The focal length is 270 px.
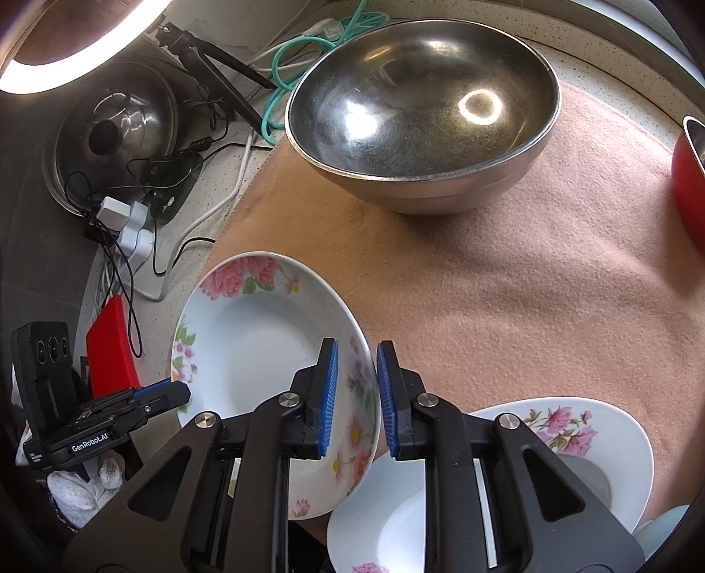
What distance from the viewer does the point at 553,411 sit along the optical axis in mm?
87

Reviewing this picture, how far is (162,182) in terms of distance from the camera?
1.150 feet

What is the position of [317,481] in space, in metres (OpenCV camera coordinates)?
(-0.021, 0.113, 0.124)

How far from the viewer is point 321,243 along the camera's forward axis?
0.598 ft

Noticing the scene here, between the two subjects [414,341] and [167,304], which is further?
[167,304]

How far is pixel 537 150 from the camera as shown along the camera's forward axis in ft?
0.259

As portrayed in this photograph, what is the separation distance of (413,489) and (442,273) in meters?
0.118

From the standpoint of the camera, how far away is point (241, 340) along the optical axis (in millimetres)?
183

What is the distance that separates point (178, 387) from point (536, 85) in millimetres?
291

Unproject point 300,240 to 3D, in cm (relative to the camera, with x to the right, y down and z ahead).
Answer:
(-3.8, -3.0, 19.0)

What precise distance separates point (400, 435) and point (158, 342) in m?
0.356

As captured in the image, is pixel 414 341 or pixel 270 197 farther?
pixel 270 197

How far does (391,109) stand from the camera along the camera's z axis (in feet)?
0.465

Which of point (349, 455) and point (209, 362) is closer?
point (349, 455)

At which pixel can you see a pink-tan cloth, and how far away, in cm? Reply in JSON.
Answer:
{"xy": [507, 282], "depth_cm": 13.0}

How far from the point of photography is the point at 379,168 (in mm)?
137

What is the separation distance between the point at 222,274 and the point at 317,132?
113mm

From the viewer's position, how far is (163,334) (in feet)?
0.949
